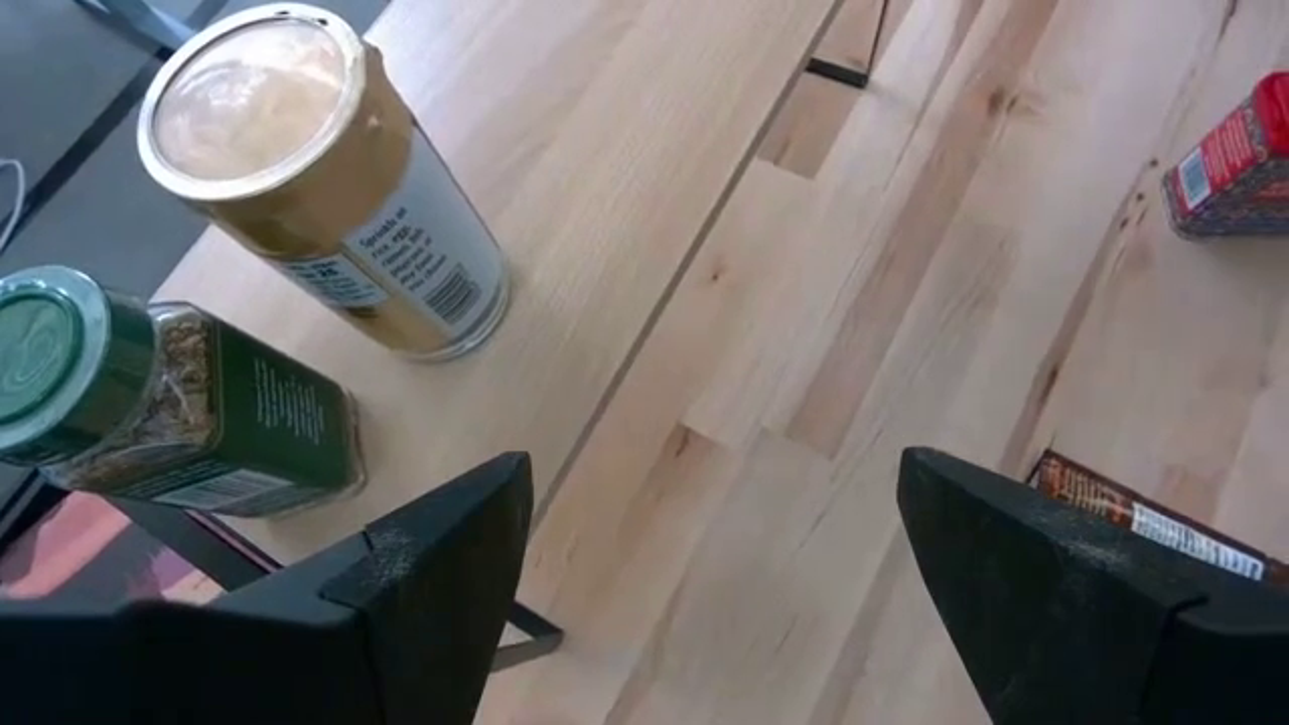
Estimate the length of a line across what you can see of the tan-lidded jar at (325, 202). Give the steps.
Real span ≈ 5.5 cm
Edges: (277, 269), (400, 99)
Span in pixels = √((400 - 277)² + (269 - 99)²) = 210 px
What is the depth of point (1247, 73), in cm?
40.8
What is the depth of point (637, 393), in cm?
38.7
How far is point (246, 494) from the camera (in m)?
0.198
